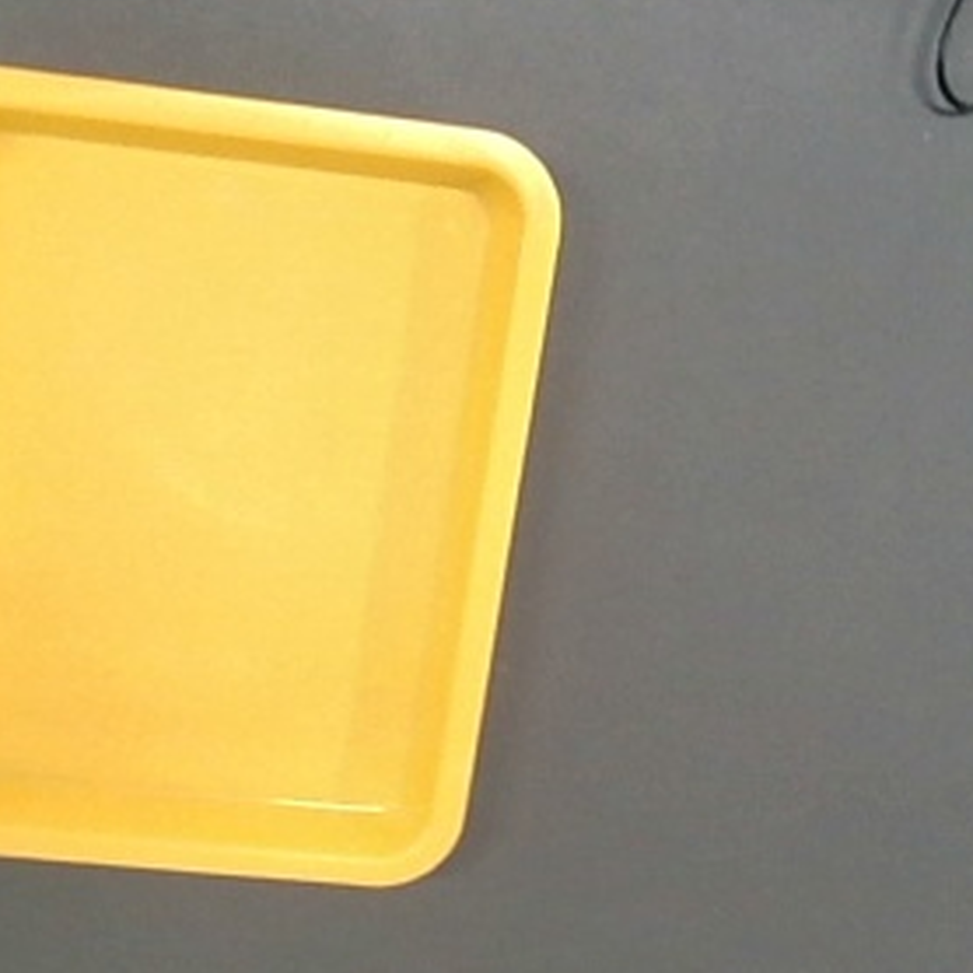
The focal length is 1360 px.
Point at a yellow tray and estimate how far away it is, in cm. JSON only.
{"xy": [208, 463], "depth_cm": 58.9}
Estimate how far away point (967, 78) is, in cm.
56.0
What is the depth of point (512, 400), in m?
0.560
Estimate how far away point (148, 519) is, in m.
0.595
